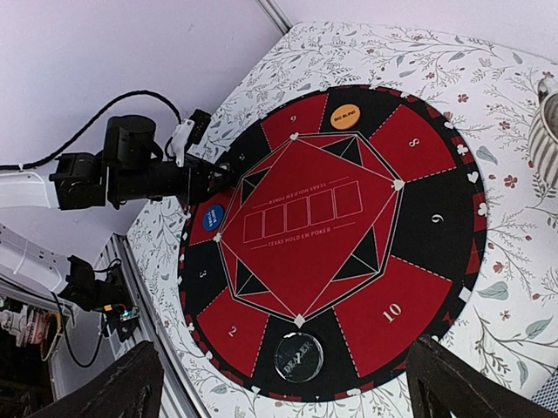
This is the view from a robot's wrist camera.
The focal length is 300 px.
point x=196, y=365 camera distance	38.9 cm
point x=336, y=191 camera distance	38.8 cm
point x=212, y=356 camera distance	38.0 cm
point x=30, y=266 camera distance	37.3 cm
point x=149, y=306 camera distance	50.5 cm
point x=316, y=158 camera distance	43.2 cm
